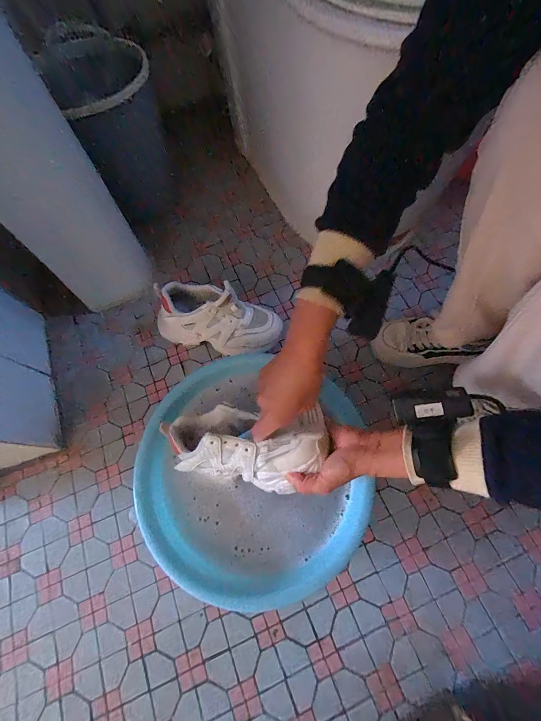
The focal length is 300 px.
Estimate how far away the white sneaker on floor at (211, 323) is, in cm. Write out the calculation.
Edge pixels: (156, 323), (283, 324)
Physical span ~ 24.3 cm
Apparent span = sqrt((283 - 156)**2 + (324 - 323)**2) = 127 px
Distance from the camera = focal length * physical span / apparent span = 300 * 24.3 / 127 = 57.4 cm
